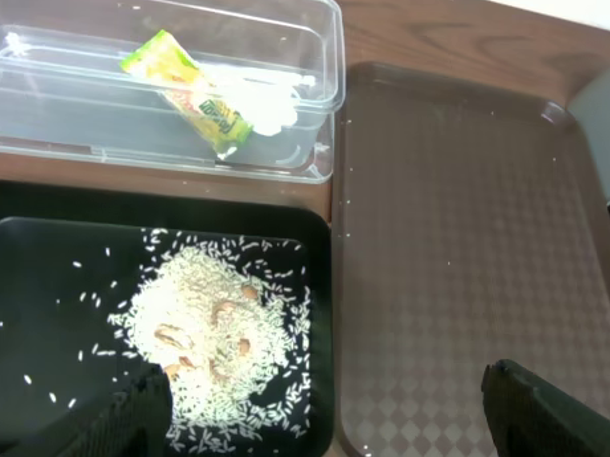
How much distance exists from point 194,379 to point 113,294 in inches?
3.50

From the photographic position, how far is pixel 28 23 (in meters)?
0.401

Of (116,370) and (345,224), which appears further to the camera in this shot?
(345,224)

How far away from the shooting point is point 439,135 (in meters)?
0.462

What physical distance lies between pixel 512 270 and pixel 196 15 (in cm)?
37.7

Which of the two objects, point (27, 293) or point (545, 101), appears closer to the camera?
point (27, 293)

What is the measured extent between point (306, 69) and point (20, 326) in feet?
1.084

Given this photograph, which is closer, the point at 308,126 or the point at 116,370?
the point at 116,370

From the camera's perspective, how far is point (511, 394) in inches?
3.14

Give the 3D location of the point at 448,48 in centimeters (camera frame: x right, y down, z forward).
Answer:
(18.2, -22.7, 53.4)

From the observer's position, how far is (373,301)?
36.2cm

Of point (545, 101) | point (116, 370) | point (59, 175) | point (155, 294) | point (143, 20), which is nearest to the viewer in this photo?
point (116, 370)

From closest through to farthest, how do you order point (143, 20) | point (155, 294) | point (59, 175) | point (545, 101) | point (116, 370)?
point (116, 370) < point (155, 294) < point (59, 175) < point (143, 20) < point (545, 101)

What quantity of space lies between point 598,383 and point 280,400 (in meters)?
0.281

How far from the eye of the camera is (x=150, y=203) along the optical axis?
343mm

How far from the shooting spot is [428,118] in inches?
18.53

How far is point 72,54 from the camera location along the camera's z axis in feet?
1.384

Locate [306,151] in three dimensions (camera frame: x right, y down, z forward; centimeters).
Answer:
(0.2, -6.9, 38.6)

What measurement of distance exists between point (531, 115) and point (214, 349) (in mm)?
444

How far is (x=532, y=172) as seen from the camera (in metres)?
0.462

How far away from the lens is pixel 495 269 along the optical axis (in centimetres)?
39.8

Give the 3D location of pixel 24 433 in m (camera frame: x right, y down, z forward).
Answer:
(-0.180, 0.132, 0.281)

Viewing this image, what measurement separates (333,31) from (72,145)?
0.243 m
